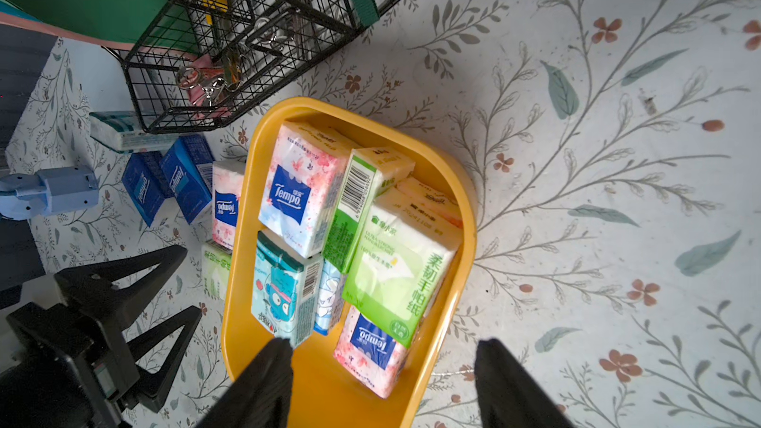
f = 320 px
- Looking at the image, how far left or right of the fingertips is the yellow tub at (335, 416)? Roughly is fine.
- 4 cm left
- Gripper vs the yellow tub at (335, 416) in the camera picture: move up or move down to point straight at it?
- down
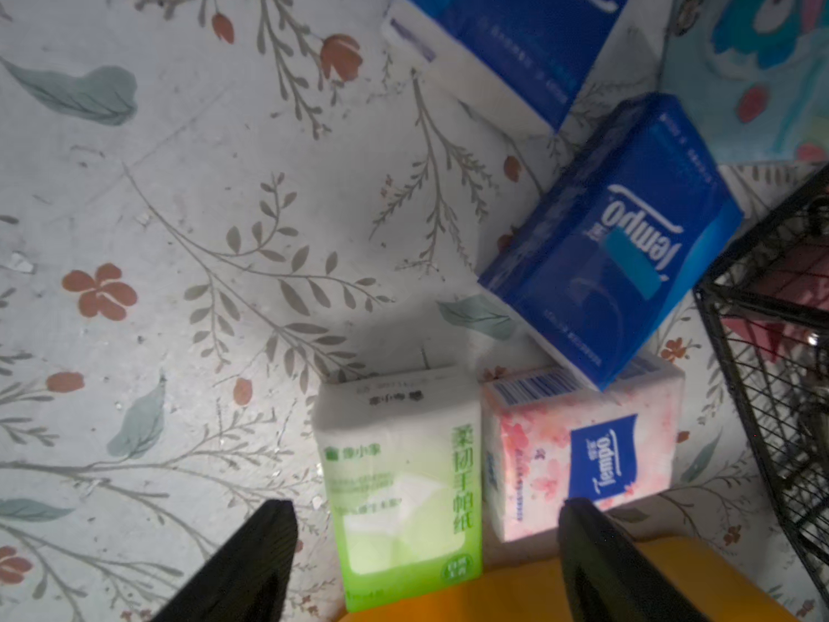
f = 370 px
- Looking at the image, how far left or right of the fingertips is the dark blue packet at (609, 244)? Roughly is fine.
- 6 cm right
- Gripper vs the dark blue packet at (609, 244) in the camera picture: move up or move down to point straight at it?
- up
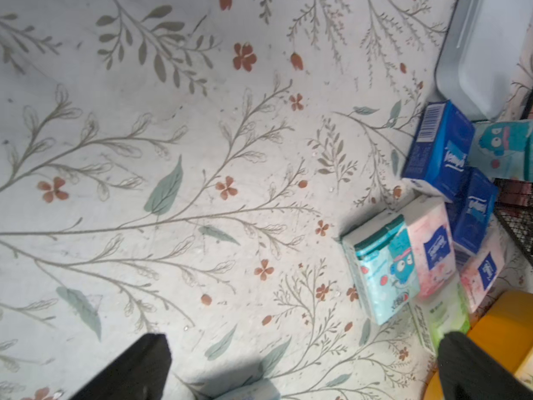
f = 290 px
- Looking at the image, how far left or right of the fingertips is the dark blue packet at (443, 154)? Roughly is fine.
- 13 cm right
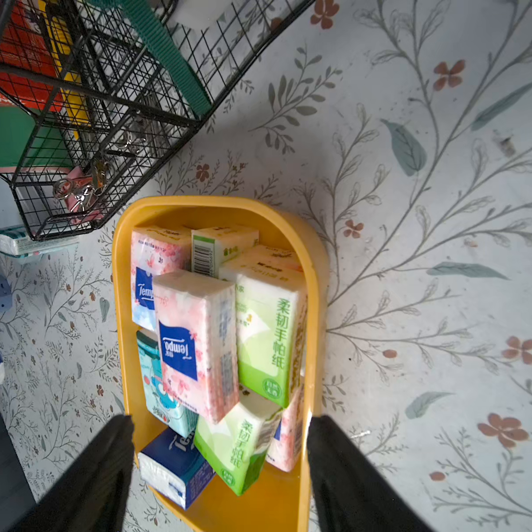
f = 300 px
- Looking at the image, how far left or right of the fingertips is the box at (318, 276)? Roughly is fine.
- 5 cm right
